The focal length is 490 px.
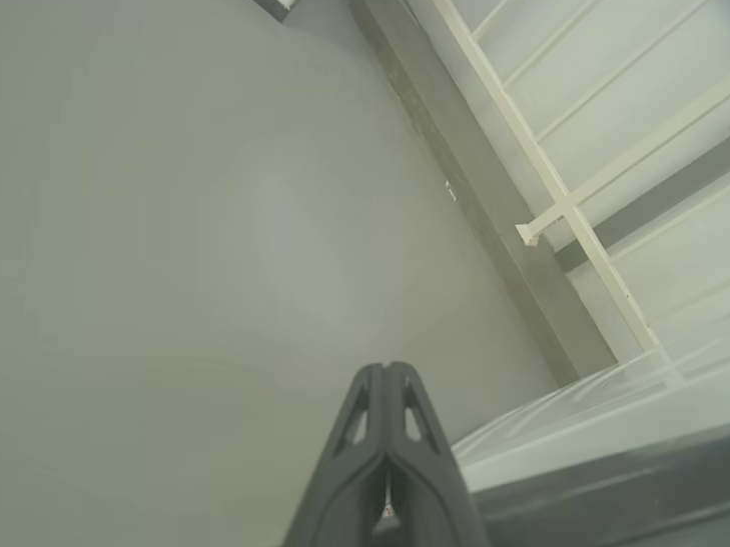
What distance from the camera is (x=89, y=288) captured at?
2.104 ft

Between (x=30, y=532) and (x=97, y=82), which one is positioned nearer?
(x=30, y=532)

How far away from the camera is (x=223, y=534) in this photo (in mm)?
575

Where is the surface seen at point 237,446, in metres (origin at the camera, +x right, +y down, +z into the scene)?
(-0.163, 0.225, 0.636)

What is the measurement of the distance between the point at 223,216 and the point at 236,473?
397mm

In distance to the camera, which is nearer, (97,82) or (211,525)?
(211,525)

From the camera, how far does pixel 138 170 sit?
769mm

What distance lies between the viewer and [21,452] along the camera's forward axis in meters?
0.518

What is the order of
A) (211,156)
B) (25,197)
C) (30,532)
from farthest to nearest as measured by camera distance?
1. (211,156)
2. (25,197)
3. (30,532)

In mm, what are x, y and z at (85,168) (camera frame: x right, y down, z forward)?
(-396, -149, 724)

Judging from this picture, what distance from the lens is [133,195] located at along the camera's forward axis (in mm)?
740

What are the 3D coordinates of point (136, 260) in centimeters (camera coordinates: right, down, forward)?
(-31.1, -1.7, 69.3)

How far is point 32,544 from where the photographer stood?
1.584 ft

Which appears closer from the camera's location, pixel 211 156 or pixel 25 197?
pixel 25 197

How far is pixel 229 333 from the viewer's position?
712 mm

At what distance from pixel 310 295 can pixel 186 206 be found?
23.7 centimetres

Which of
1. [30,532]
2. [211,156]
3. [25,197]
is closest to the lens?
[30,532]

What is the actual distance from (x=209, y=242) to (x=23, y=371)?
0.299 m

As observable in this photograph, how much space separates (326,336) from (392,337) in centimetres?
13.2

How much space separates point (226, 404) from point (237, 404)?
0.015 metres

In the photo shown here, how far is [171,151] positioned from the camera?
81.8cm

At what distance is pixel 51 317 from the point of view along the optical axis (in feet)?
1.969

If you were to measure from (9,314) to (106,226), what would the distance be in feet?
0.559
